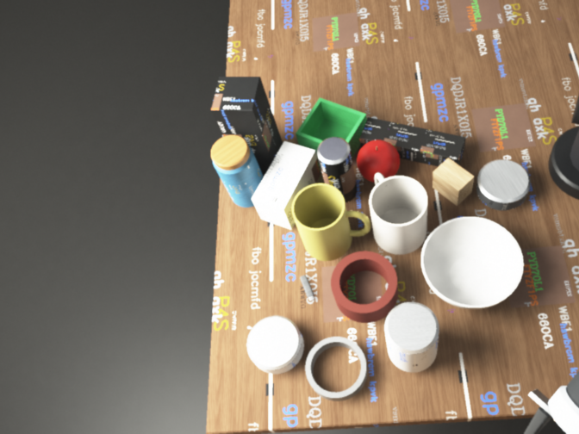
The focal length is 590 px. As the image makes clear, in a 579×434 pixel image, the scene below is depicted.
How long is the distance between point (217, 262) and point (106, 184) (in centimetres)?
112.4

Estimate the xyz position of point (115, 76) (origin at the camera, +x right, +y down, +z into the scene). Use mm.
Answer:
(-651, -530, 2269)

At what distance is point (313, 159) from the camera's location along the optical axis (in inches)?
40.33

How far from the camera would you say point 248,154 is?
97.1cm

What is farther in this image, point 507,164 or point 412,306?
point 507,164

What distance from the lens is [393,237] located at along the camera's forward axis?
924 mm

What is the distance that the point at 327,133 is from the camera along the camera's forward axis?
111.8cm

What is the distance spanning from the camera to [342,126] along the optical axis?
44.11 inches

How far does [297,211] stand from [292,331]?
190 mm

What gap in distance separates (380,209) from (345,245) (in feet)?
0.281

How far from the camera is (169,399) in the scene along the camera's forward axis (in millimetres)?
1635

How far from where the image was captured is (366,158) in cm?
100.4

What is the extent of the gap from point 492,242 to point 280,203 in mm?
347

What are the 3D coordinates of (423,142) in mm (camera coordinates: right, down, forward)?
(234, -130, 1028)

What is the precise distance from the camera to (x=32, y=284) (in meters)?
1.895

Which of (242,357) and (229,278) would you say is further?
(229,278)
